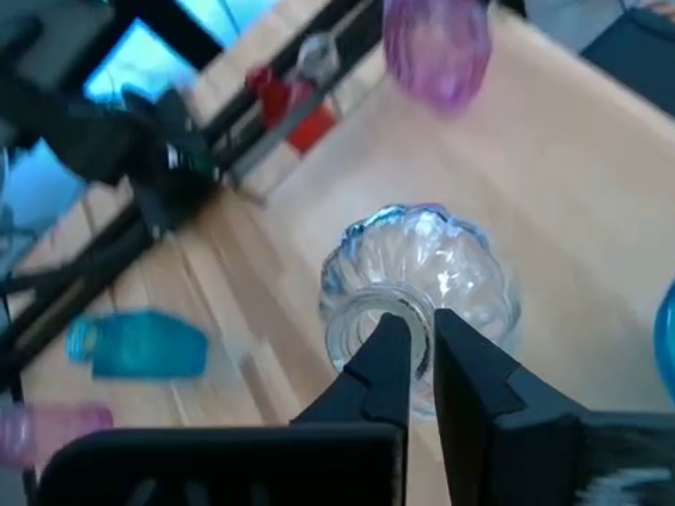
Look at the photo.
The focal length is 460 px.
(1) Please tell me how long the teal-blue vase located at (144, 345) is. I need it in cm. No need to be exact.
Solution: Approx. 13 cm
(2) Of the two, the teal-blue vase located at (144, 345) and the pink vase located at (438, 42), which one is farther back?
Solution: The teal-blue vase
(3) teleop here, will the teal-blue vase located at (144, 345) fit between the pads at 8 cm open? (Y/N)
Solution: Y
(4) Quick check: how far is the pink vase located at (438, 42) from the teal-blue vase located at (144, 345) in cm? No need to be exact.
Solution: Approx. 37 cm
